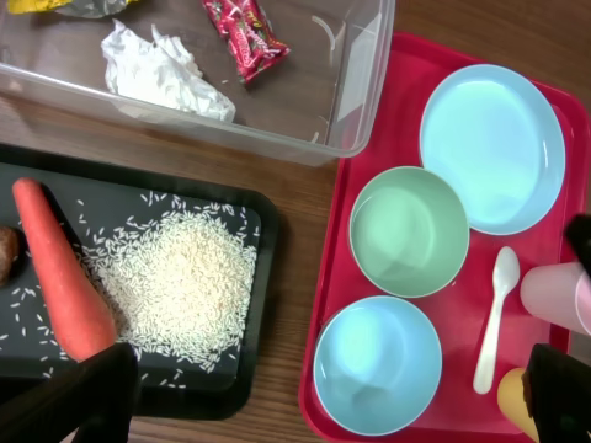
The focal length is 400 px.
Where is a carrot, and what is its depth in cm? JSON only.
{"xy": [81, 320], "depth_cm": 29.2}
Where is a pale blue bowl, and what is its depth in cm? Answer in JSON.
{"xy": [377, 362], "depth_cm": 38.8}
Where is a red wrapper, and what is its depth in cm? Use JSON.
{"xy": [259, 42], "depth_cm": 35.0}
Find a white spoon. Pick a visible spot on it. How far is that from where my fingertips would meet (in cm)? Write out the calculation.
Where the fingertips would meet: at (331, 364), depth ≈ 9.5 cm
White spoon: at (505, 270), depth ≈ 43.5 cm
Forward = object depth - fingertip depth = 43.5 - 9.5 = 34.0 cm
Right of the fingertips ≈ 18.6 cm
Down from the fingertips ≈ 1.8 cm
Distance = √(forward² + right² + down²) = √(34.0² + 18.6² + 1.8²) = 38.8 cm
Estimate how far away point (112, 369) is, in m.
0.085
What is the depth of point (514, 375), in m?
0.417
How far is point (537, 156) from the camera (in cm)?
46.1
